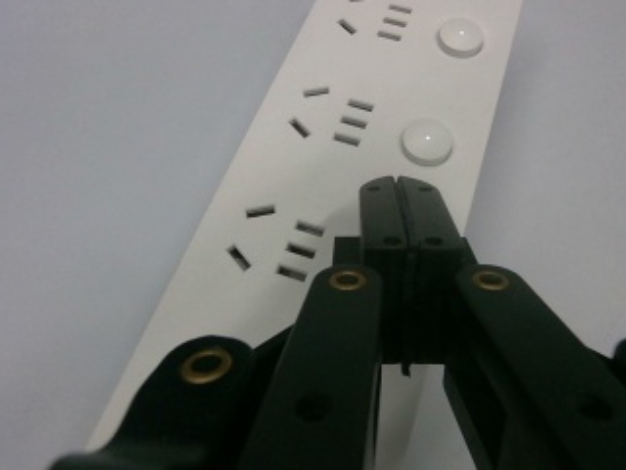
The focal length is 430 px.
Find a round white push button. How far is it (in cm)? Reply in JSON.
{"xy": [427, 141], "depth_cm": 12.4}
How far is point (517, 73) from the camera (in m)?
0.18
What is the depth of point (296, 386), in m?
0.05
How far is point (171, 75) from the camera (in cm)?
17.4
